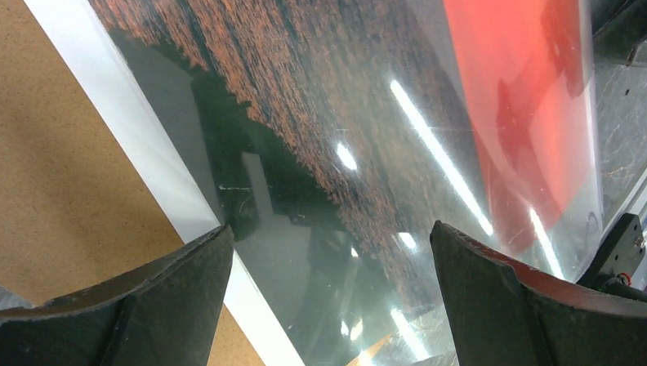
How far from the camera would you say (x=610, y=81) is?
28.6cm

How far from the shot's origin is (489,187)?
0.753ft

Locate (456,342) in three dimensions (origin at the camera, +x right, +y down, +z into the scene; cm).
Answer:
(4.6, 5.5, 11.9)

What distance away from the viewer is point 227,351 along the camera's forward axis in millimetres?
163

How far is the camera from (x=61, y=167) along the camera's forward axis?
12.2 centimetres

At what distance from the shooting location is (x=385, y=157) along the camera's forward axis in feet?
0.609

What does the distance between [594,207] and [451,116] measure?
211mm

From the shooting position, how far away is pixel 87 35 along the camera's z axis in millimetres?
119

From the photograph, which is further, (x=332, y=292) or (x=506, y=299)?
(x=332, y=292)

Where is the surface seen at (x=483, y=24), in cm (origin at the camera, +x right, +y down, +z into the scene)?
(9.2, -9.2, 20.1)

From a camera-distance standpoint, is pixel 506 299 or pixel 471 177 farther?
pixel 471 177

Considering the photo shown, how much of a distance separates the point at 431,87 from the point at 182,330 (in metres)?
0.164

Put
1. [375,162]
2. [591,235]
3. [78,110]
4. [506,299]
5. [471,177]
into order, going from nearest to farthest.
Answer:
[506,299], [78,110], [375,162], [471,177], [591,235]

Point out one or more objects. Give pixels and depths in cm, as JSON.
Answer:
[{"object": "board", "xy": [59, 172], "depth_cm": 12.2}]

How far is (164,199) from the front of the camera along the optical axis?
0.139 meters

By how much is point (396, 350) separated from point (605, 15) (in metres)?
0.295

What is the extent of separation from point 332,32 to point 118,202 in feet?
0.367

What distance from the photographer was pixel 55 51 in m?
0.116
